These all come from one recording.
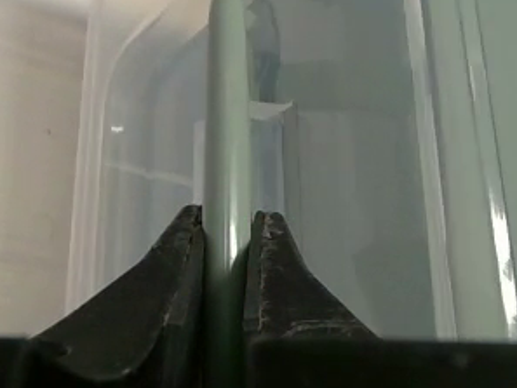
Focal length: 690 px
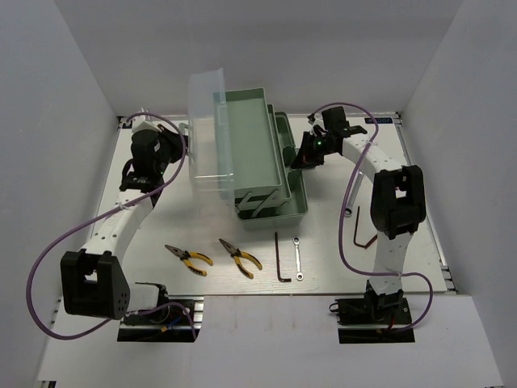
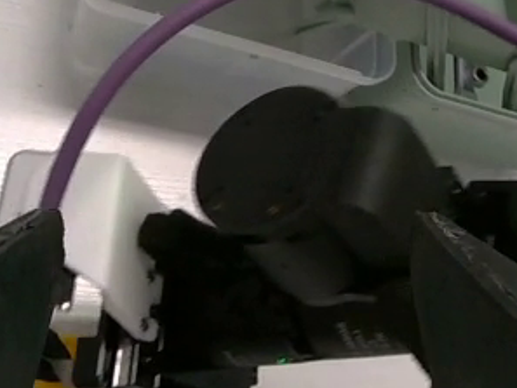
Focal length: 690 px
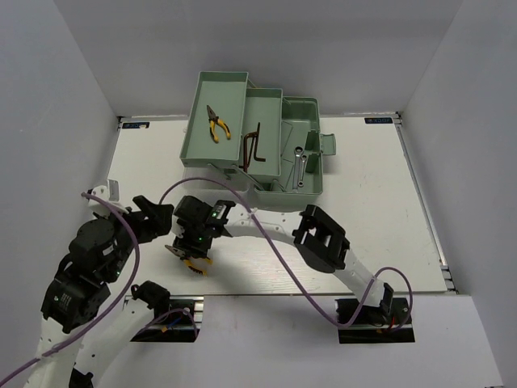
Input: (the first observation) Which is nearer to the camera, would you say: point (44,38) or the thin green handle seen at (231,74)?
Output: thin green handle seen at (231,74)
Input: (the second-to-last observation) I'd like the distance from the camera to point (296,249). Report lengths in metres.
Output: 0.211
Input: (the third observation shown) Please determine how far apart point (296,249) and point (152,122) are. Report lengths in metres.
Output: 0.297
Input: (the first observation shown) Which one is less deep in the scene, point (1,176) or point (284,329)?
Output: point (284,329)
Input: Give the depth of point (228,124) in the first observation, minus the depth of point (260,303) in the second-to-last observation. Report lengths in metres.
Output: -0.185
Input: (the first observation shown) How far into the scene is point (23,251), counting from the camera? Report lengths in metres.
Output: 0.366
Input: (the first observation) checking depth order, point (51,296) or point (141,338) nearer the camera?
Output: point (141,338)
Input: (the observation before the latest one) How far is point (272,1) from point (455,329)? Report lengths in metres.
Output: 0.480
